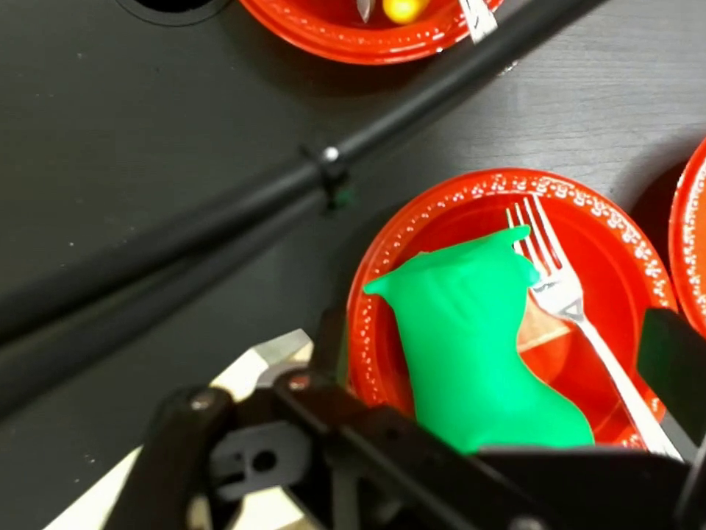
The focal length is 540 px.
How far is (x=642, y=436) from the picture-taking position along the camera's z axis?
25.0 cm

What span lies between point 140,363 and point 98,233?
8.0 cm

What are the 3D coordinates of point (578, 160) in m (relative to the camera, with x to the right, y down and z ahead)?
(0.141, -0.065, 0.328)

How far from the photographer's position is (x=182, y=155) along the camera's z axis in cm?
33.0

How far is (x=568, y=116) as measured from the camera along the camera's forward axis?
329 millimetres

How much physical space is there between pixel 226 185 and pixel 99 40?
11.4 cm

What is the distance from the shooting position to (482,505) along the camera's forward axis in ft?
0.236

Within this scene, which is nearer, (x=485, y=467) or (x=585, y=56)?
(x=485, y=467)

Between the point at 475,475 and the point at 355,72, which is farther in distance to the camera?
the point at 355,72

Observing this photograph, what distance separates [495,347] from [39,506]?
275 mm

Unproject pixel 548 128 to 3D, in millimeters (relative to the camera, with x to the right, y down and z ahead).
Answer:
(122, -85, 329)

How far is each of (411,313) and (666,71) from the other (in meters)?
0.239

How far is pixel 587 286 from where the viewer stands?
0.297m

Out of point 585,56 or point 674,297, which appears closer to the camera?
point 674,297

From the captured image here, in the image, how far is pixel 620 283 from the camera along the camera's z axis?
0.284 meters

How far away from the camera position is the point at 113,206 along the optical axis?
1.078 feet

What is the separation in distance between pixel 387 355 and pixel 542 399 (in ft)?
0.268

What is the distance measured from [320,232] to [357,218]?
0.93 inches

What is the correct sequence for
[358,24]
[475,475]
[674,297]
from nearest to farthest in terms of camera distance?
[475,475] < [674,297] < [358,24]

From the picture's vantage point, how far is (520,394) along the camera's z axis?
239 mm

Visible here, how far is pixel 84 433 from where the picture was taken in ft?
1.060

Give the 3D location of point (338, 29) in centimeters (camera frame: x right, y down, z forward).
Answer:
(-0.7, -12.2, 28.1)

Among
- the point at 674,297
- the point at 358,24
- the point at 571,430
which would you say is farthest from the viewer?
the point at 358,24
